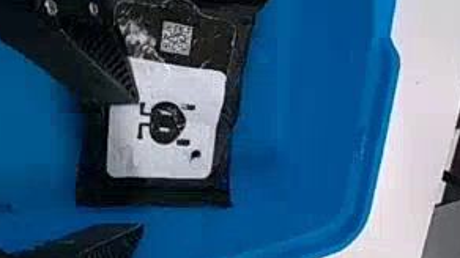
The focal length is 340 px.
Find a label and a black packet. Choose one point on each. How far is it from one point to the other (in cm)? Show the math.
Label: pixel (161, 131), depth ≈ 19.1 cm
Black packet: pixel (155, 158), depth ≈ 19.4 cm
Offset in the image plane ≈ 1.6 cm
Depth offset = 19.4 − 19.1 = 0.3 cm
Straight-line distance = √(offset in the image plane² + depth offset²) = √(1.6² + 0.3²) = 1.6 cm
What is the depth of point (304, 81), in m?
0.215
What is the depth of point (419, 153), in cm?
32.8
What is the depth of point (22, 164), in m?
0.183
